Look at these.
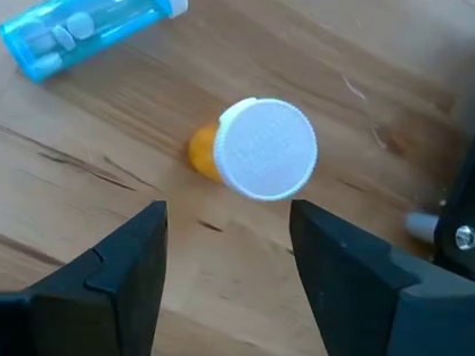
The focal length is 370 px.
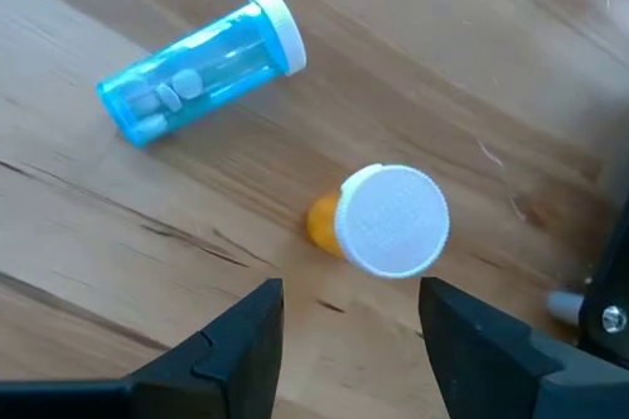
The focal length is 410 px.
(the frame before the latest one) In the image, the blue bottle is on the left.
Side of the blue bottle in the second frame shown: left.
